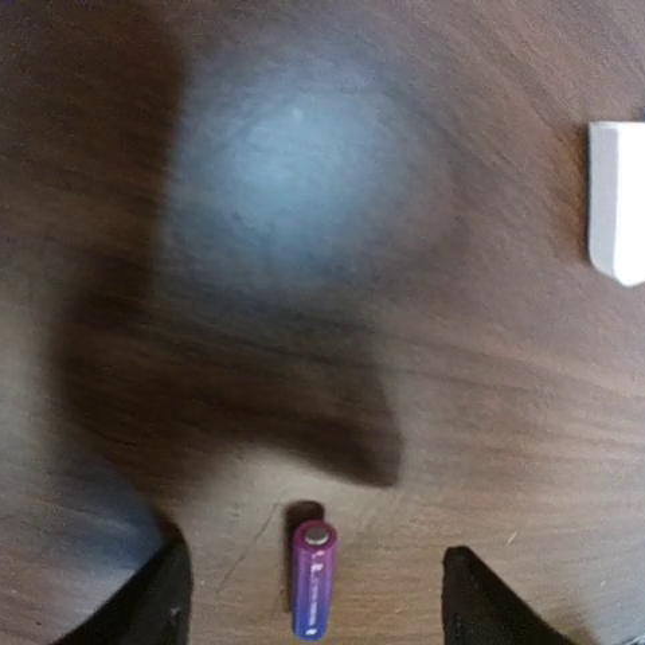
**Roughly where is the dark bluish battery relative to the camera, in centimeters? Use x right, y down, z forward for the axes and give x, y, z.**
(0.1, 4.6, 9.6)

